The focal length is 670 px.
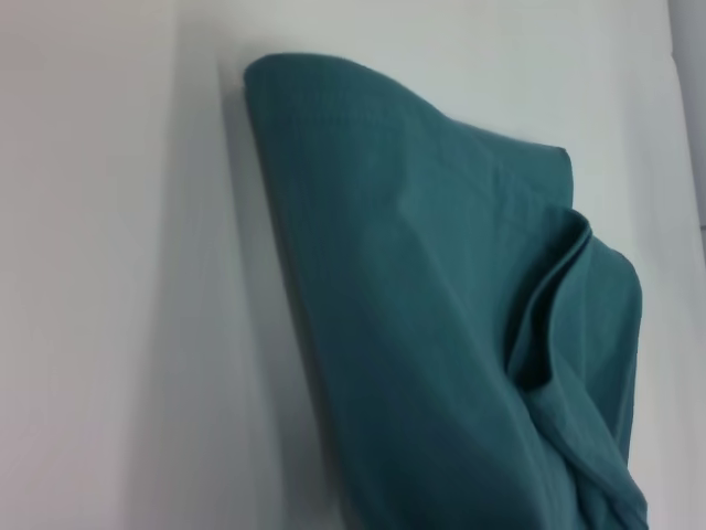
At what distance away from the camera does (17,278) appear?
14.5 cm

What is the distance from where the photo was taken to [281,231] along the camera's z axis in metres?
0.213

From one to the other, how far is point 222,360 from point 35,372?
5.2cm

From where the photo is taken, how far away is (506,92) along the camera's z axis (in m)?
0.375

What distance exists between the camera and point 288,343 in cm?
20.7

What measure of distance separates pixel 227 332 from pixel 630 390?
324mm

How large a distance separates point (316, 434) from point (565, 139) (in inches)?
12.09

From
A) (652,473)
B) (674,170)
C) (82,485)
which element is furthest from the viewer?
(674,170)

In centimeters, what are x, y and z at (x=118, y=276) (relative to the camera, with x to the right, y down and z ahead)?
(-5.5, 0.2, 16.4)

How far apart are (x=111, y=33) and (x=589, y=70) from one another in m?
0.422

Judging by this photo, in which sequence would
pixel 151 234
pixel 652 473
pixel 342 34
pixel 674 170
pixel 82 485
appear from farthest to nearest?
pixel 674 170, pixel 652 473, pixel 342 34, pixel 151 234, pixel 82 485

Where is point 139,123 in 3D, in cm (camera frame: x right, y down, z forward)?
(-5.4, -3.8, 17.6)

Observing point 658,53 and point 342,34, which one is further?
point 658,53

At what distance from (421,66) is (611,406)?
23.7 centimetres

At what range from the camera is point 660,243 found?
60.7 centimetres

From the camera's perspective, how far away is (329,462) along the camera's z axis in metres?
0.214

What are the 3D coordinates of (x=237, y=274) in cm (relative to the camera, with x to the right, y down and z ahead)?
(-3.1, 0.1, 19.5)

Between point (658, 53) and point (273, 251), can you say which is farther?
point (658, 53)

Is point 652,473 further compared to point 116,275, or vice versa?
point 652,473

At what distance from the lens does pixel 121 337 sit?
0.163m

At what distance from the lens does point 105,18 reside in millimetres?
172

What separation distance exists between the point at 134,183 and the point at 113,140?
0.012 meters

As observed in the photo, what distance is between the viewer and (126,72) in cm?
17.5
